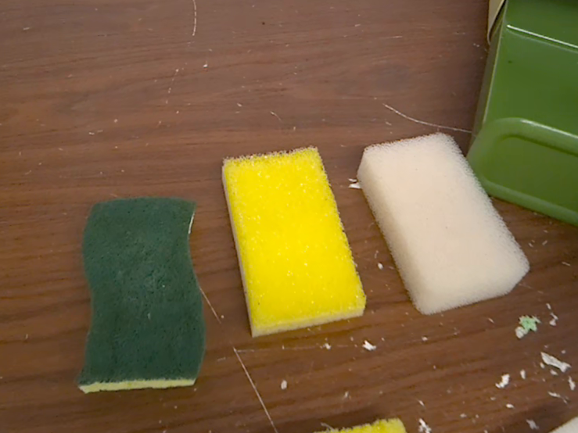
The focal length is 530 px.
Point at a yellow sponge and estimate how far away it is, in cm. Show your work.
Position in the image: (303, 289)
Edge pixels: (278, 153), (310, 325)
Apparent size = √((310 − 278)² + (325 − 153)²) = 175 px
Real size ≈ 11.1 cm
Distance = focal length × real size / apparent size = 530 × 11.1 / 175 = 33.6 cm
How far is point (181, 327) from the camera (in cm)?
29.5
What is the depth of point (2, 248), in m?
0.342
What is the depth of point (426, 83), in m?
0.458
